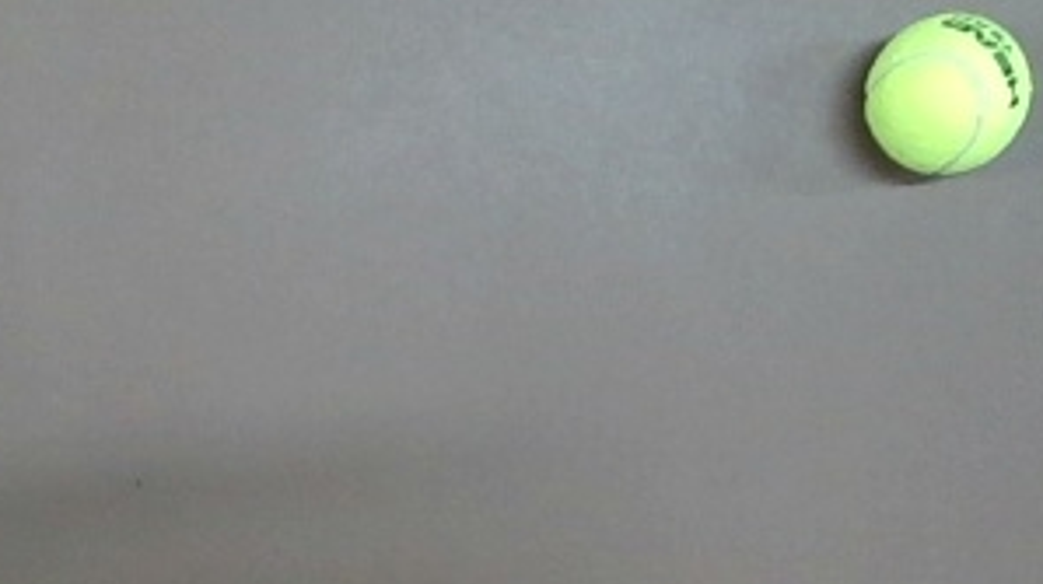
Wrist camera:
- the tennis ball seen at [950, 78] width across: 65 millimetres
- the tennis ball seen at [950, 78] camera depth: 555 millimetres
